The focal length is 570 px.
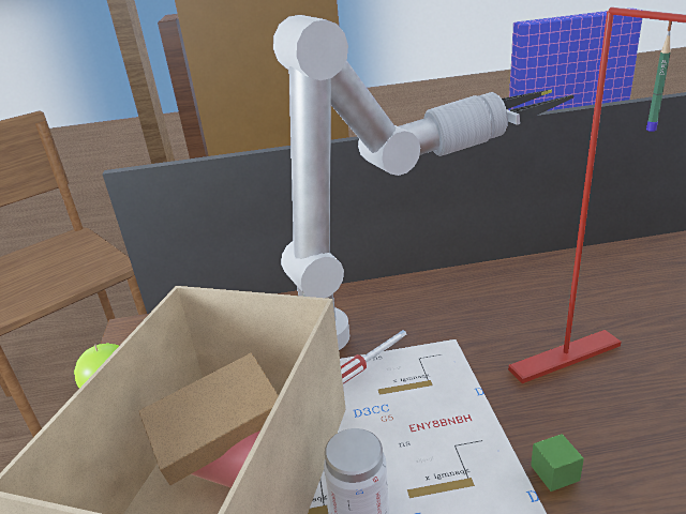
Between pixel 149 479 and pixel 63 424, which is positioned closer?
pixel 63 424

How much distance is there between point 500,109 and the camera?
828mm

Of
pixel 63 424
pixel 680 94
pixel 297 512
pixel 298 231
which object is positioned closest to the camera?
pixel 63 424

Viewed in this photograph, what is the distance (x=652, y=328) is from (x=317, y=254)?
0.486m

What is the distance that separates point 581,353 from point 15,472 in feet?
2.155

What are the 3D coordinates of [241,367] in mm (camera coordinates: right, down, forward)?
(-110, 121, 622)

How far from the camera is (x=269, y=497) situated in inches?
19.55

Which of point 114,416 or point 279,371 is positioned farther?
point 279,371

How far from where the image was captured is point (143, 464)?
0.647 meters

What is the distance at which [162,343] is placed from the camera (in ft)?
2.196

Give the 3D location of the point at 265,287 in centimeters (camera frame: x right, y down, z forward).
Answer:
(-16.8, 6.6, 124.0)

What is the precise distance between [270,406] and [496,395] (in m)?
0.307

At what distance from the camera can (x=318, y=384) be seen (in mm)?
612

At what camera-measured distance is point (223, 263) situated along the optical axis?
1197mm

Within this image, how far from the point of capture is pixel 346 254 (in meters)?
1.228

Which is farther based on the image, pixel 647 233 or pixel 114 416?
pixel 647 233

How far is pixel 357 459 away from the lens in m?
0.537

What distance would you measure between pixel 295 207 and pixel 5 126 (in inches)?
52.20

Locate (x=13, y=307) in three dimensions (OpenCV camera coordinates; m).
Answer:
(-0.862, 0.133, 1.497)

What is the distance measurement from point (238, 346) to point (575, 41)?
2044mm

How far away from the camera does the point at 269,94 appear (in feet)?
7.420

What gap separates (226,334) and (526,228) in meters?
0.793

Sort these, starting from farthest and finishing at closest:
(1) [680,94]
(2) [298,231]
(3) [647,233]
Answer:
(3) [647,233]
(1) [680,94]
(2) [298,231]
